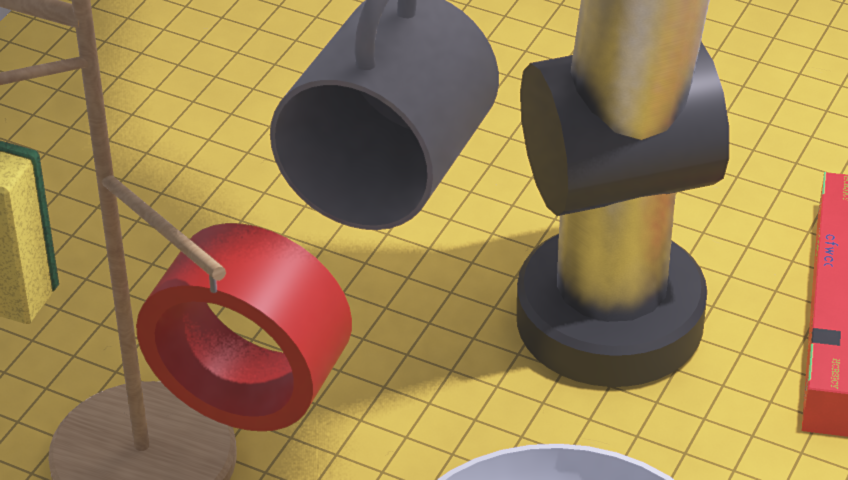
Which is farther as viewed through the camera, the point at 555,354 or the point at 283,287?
the point at 555,354

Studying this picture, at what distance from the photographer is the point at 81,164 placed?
1531 mm

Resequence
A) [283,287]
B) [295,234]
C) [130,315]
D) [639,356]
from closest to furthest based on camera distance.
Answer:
[283,287] < [130,315] < [639,356] < [295,234]

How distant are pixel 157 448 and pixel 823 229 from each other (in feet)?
1.422

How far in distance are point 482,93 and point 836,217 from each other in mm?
330

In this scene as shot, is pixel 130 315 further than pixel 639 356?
No

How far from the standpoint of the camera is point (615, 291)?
1351mm

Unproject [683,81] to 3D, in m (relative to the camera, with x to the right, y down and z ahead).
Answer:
(0.141, -0.086, 1.243)

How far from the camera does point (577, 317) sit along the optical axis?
137.1 cm

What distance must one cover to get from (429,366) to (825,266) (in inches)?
9.82

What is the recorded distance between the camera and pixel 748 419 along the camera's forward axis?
4.450 feet

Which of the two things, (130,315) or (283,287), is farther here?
(130,315)

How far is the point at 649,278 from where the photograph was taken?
1.352 metres

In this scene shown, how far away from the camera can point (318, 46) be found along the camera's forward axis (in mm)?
1623

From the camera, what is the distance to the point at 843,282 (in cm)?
138.8

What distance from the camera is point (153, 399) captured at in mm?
1353

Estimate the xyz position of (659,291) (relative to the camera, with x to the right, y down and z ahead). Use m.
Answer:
(0.141, 0.031, 1.369)

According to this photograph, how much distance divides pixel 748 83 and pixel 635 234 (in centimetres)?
30.5

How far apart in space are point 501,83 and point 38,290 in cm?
56.7

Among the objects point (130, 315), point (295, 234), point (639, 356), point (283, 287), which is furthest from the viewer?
point (295, 234)

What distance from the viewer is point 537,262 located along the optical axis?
4.614ft

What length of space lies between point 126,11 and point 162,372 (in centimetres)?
55.8

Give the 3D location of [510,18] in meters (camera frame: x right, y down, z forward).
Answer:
(0.062, -0.159, 1.645)
